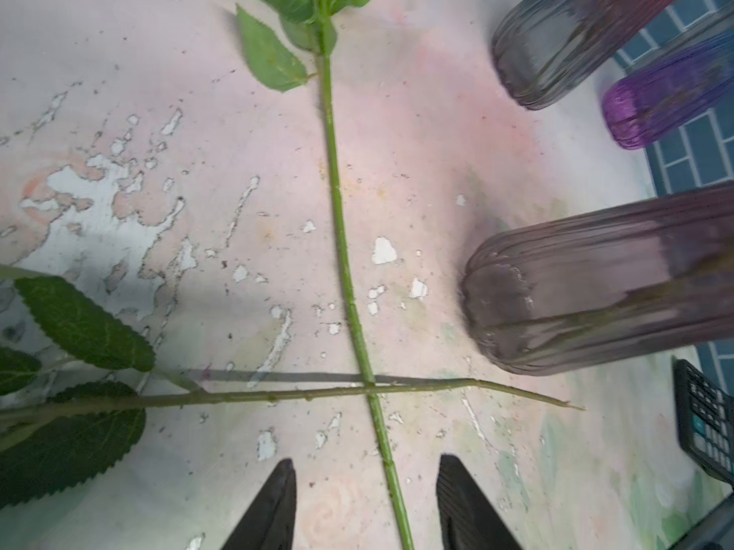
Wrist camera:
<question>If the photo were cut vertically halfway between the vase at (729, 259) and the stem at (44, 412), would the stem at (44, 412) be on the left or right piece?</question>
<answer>Left.</answer>
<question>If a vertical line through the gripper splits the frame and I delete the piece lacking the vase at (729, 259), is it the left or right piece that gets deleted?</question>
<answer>Left.</answer>
